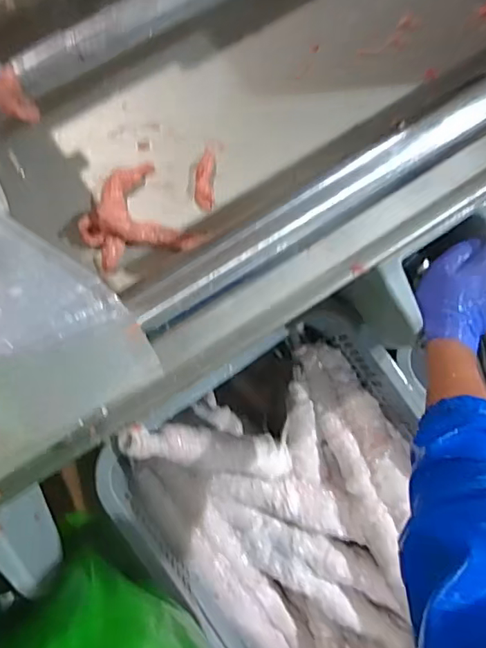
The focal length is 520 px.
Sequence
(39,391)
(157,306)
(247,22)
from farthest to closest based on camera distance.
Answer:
(247,22), (157,306), (39,391)

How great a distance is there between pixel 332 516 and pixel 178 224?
0.452m

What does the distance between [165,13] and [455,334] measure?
0.403 metres

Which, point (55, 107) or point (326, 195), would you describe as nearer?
point (326, 195)

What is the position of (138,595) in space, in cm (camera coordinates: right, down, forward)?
(-8.9, 22.3, 43.8)

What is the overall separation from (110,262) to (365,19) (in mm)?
361

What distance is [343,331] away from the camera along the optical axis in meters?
0.667

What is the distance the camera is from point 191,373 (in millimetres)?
469

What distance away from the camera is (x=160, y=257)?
1.493 ft

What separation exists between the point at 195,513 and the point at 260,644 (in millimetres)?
218

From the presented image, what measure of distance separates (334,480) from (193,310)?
447mm

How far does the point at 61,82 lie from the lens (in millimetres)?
459

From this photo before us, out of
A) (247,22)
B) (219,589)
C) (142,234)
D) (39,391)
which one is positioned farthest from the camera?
(219,589)

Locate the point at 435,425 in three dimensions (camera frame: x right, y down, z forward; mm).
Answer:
(164, 86, 471)

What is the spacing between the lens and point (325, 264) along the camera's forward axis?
497mm

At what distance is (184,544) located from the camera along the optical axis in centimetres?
67.9

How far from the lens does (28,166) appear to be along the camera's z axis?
459 millimetres

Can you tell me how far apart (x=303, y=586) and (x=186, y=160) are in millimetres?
578

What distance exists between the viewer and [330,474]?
73.7 centimetres

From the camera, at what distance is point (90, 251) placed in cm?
45.6

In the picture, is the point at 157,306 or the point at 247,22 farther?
the point at 247,22

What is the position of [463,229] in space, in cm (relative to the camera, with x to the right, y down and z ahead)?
(22.4, -9.9, 54.7)
